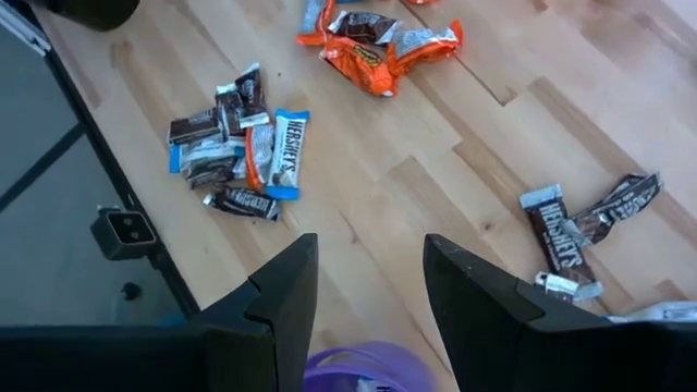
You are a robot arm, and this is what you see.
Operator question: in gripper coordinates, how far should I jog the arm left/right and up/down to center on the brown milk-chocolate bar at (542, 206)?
15.0 cm right, 5.4 cm down
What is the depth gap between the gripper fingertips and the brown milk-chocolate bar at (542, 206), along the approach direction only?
17.1 cm
